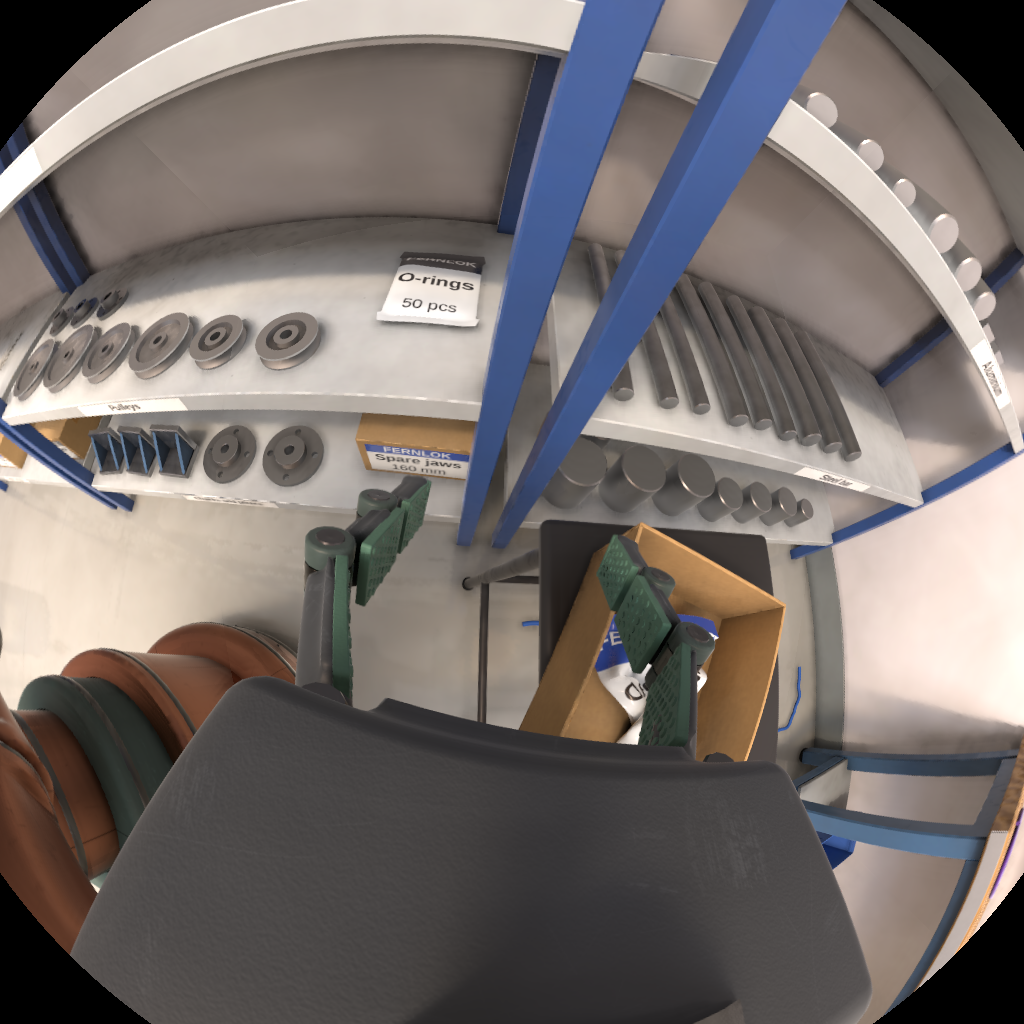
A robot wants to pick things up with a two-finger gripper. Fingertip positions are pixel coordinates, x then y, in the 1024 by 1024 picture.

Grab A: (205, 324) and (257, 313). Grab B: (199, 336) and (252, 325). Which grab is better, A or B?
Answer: B

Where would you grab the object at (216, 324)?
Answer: [[192, 364], [248, 325]]

